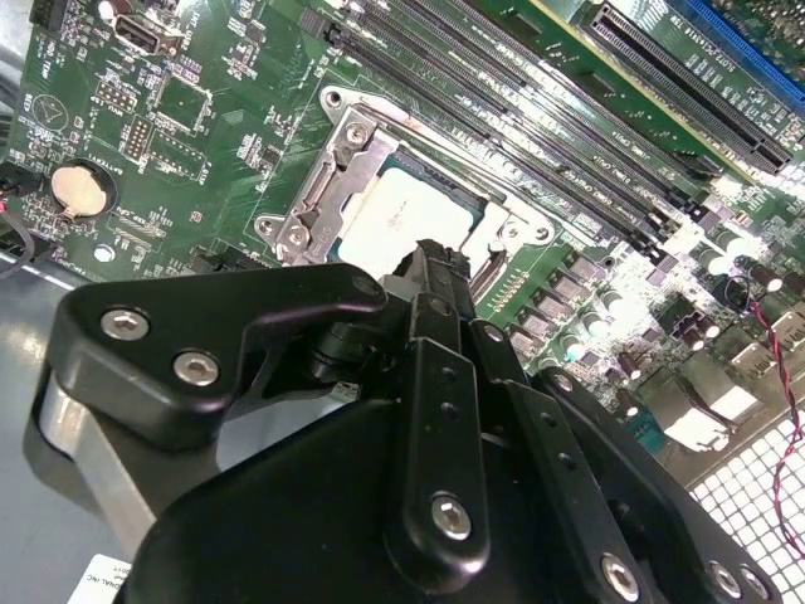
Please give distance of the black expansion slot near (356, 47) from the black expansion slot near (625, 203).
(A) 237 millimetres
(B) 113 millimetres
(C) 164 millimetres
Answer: (B)
